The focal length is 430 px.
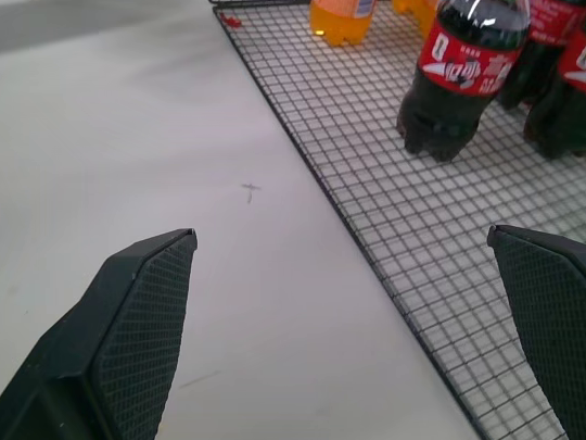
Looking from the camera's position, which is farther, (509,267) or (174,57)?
(174,57)

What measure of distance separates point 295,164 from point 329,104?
0.086 metres

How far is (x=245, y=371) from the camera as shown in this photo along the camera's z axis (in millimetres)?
220

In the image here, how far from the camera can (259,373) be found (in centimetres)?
22.0

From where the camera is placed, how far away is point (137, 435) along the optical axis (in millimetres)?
68

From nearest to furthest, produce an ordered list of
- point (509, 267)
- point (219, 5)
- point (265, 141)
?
point (509, 267), point (265, 141), point (219, 5)

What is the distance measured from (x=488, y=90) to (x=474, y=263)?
0.127m

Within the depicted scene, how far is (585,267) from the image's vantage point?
7.1cm

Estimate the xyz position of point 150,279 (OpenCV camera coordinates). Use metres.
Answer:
(-0.025, 0.010, 0.075)

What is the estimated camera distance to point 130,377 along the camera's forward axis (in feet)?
0.218

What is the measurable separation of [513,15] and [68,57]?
1.131ft

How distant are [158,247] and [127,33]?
38.1 cm

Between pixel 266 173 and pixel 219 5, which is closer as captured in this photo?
pixel 266 173

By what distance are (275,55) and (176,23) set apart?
104mm

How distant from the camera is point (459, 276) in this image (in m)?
0.280

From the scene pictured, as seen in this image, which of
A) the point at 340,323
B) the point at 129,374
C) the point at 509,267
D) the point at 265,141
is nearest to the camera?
the point at 129,374

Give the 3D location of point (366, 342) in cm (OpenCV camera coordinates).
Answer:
(4.1, 6.9, 24.1)

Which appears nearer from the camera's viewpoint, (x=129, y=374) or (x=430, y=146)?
(x=129, y=374)

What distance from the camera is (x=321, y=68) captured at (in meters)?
0.410

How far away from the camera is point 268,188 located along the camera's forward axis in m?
0.302

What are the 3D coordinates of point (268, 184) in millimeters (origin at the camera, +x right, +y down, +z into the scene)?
(-17, -25, 305)

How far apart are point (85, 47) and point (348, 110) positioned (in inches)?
9.31

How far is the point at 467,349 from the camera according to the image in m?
0.248
